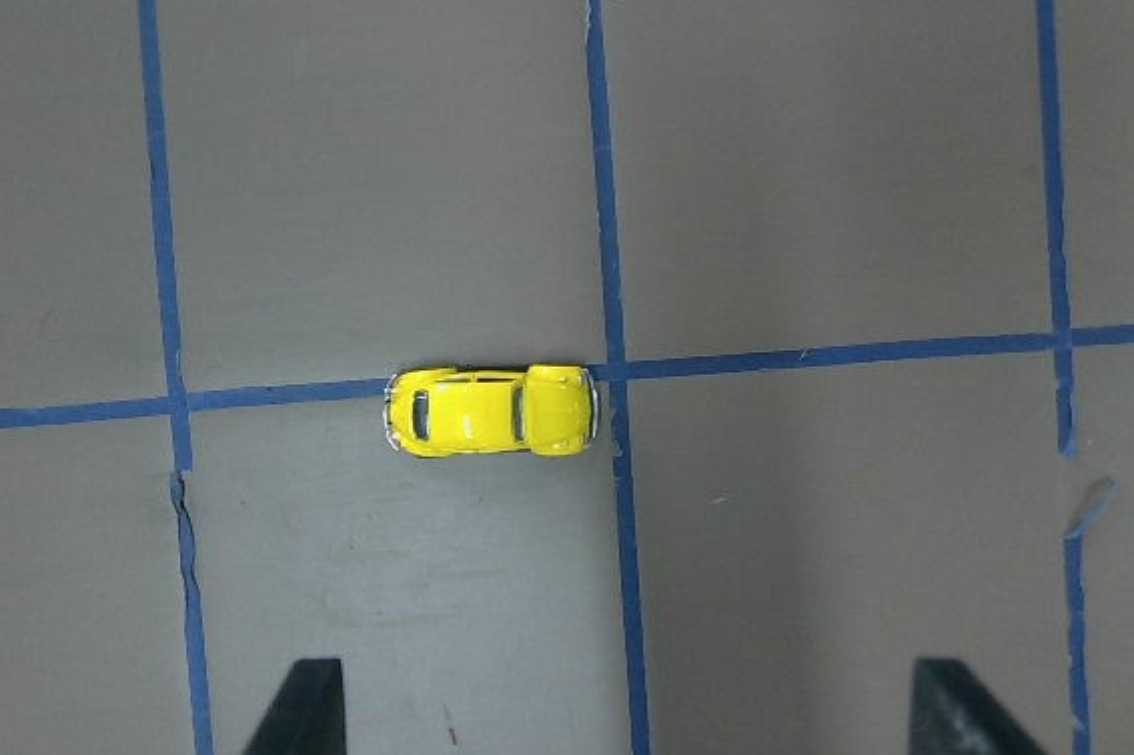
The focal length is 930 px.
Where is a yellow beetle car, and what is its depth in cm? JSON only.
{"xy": [539, 409], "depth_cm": 46.8}
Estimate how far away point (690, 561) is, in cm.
50.7
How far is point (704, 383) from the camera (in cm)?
50.4
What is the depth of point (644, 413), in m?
0.505
